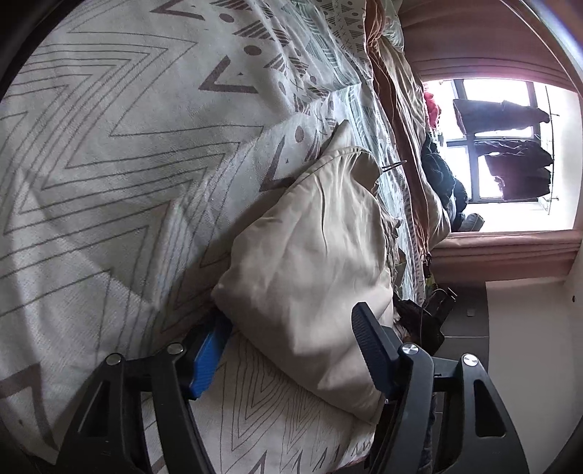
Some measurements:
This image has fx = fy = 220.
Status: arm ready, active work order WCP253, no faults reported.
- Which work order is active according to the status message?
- The active work order is WCP253.
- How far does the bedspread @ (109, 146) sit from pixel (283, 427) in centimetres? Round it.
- Close to 21 centimetres.
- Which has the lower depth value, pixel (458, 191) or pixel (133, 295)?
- Pixel (133, 295) is closer.
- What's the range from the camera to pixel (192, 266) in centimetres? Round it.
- 10 centimetres.
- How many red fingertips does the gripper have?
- The gripper's fingertips are blue, not red, and two of them are visible.
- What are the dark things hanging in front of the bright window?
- Hanging clothes
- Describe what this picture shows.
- A black gripper with blue fingertips is over a plain beige-grey cloth item lying on a patterned grey bedspread, with a window and pinkish curtains in the background.
